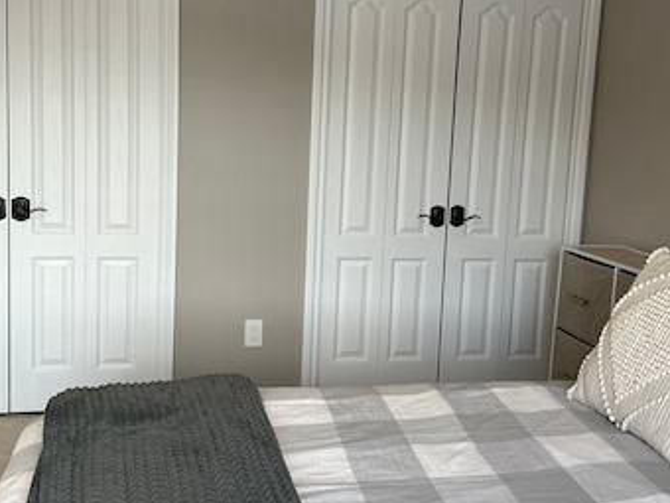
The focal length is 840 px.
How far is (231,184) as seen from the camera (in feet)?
12.2

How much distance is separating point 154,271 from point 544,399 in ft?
6.52

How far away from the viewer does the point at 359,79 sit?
3758 mm

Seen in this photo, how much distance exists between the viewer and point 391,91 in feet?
12.5

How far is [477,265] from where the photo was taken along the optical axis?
404cm

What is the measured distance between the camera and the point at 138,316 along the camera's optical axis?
375 cm

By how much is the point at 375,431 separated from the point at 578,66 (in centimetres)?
256

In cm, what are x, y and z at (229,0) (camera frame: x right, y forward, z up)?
(-45, 358, 107)

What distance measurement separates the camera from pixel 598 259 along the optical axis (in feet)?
11.0

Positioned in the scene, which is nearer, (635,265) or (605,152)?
(635,265)

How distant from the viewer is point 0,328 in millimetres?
3648

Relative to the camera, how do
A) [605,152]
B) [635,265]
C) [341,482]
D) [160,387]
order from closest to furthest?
[341,482], [160,387], [635,265], [605,152]

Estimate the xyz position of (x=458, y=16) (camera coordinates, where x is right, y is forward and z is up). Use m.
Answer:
(0.56, 3.79, 1.07)

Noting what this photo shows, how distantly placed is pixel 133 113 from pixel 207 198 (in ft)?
1.57

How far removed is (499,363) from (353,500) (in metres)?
2.58

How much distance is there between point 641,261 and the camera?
334 centimetres

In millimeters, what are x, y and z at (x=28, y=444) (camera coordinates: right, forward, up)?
(-703, 1976, -442)

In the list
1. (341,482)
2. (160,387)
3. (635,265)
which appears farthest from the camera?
(635,265)

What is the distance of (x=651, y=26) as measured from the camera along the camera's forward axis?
355cm

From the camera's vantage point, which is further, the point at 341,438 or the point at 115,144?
the point at 115,144

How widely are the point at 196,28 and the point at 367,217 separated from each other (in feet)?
3.70

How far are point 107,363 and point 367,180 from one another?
1416mm

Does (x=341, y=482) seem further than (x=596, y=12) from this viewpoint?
No
